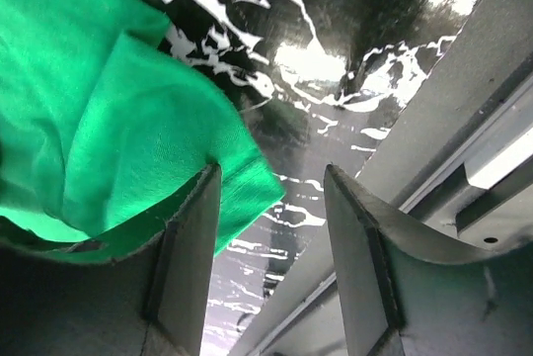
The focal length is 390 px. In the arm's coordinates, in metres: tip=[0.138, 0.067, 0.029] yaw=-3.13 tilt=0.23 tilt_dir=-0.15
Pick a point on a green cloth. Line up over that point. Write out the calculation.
Green cloth: at (85, 126)
Where the gripper would land: (285, 128)
Gap right in the image: about -0.081 m
Gap up in the image: about 0.006 m
Image right, in the arm's axes = (cos(yaw), sin(yaw)) = (cos(-3.13), sin(-3.13)) = (-1.000, -0.012)
Image up, in the arm's axes = (-sin(yaw), cos(yaw)) = (0.012, -1.000)
Move = gap right * image right + gap up * image up = -0.081 * (-1.000, -0.012) + 0.006 * (0.012, -1.000) = (0.081, -0.005) m
Target = tip + move = (0.138, 0.067) + (0.081, -0.005) = (0.219, 0.062) m
Distance to move = sqrt(0.081^2 + (-0.005)^2) = 0.081 m
Lined up before moving (within 0.02 m)? 0.081 >= 0.02, so no
